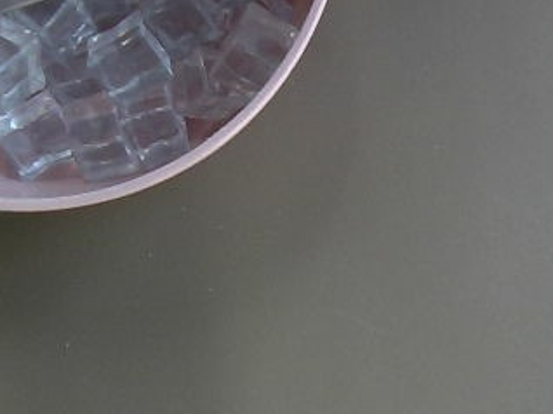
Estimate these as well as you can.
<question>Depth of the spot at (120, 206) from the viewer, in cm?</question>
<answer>35.1</answer>
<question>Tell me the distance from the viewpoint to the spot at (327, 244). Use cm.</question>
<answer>34.3</answer>
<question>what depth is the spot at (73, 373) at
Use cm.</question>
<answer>34.6</answer>
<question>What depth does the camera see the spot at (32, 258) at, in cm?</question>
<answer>35.2</answer>
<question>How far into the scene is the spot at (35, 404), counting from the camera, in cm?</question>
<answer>34.6</answer>
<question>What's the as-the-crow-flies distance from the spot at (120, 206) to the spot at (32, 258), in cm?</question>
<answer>4.4</answer>
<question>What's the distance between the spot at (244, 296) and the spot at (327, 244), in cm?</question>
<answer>4.2</answer>
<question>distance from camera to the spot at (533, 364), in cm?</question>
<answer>33.2</answer>
